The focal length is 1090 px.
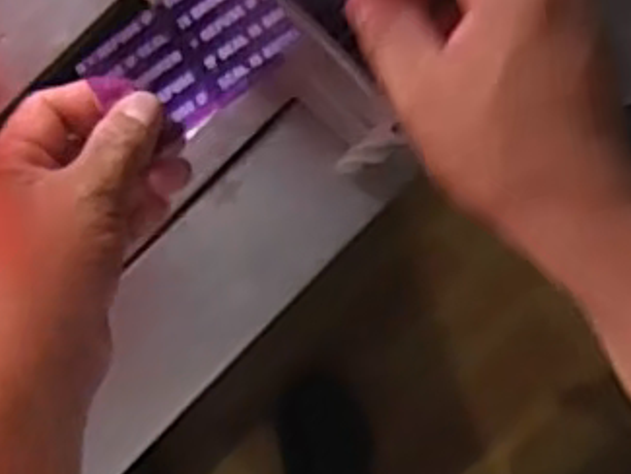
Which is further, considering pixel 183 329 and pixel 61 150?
pixel 183 329

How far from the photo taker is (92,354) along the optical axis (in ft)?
1.286

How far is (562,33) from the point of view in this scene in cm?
36.8

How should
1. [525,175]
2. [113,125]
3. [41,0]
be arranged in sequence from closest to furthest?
[525,175] → [113,125] → [41,0]

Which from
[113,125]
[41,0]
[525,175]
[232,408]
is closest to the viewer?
[525,175]

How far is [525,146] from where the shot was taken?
1.180 feet

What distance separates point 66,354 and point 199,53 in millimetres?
134

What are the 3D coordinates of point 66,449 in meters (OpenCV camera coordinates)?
(-0.088, 0.075, 0.378)

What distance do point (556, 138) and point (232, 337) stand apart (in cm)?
28.7

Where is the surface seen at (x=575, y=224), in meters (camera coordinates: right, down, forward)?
(0.082, -0.004, 0.356)

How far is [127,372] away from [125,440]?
0.037 meters

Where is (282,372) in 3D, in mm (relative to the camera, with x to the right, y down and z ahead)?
(-35, 139, 1121)

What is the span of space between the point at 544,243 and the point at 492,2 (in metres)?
0.081

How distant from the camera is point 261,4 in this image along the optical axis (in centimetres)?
43.7

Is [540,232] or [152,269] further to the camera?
[152,269]

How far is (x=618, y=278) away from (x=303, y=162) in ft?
0.903

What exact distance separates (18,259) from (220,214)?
0.224 metres

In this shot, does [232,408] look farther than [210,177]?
Yes

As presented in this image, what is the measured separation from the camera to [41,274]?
374mm

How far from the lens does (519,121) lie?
359 millimetres

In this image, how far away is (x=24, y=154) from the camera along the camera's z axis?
413 millimetres

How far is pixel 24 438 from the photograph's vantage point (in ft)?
1.182

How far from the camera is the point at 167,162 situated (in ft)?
1.478
